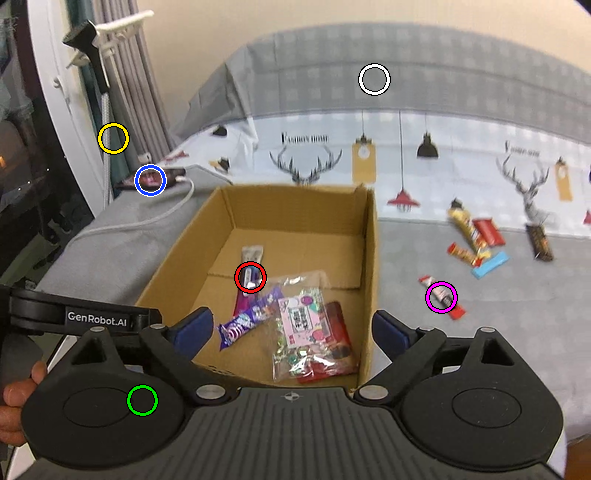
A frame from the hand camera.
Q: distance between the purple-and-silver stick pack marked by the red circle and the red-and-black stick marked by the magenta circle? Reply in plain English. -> The vector from the purple-and-silver stick pack marked by the red circle to the red-and-black stick marked by the magenta circle has a length of 31.1 cm.
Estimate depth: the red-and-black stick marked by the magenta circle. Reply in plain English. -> The depth of the red-and-black stick marked by the magenta circle is 39.5 cm.
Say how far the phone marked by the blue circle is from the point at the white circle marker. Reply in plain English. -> Measured point to point, the phone marked by the blue circle and the point at the white circle marker are 56.5 cm apart.
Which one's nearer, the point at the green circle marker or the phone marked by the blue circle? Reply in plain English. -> Between the point at the green circle marker and the phone marked by the blue circle, the lens is nearest to the point at the green circle marker.
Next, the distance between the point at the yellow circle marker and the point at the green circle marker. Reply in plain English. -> From the point at the yellow circle marker to the point at the green circle marker it is 95.2 cm.
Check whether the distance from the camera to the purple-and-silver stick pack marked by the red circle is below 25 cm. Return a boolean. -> false
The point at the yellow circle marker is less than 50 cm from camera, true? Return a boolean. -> false
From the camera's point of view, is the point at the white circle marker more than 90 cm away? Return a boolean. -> false
